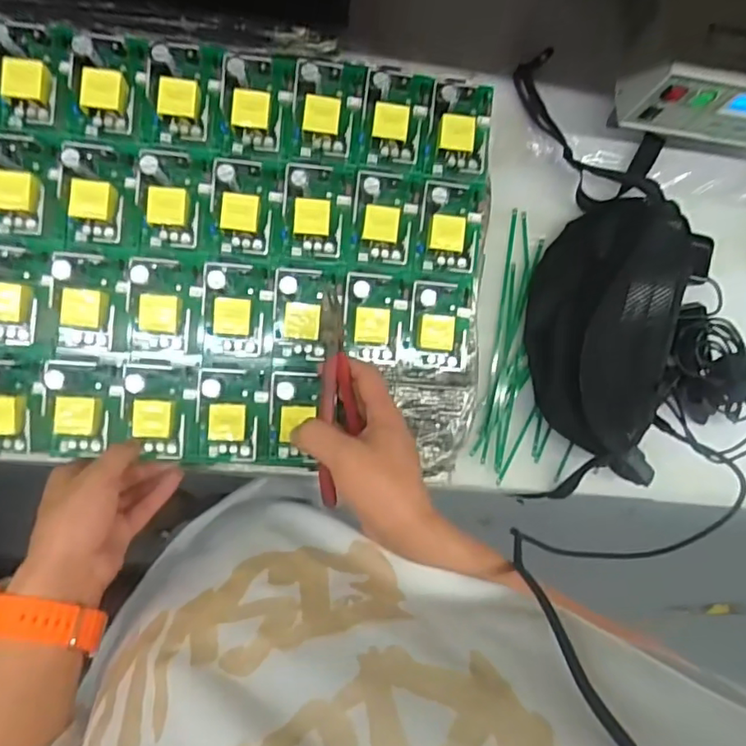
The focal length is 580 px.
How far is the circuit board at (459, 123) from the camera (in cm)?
50.2
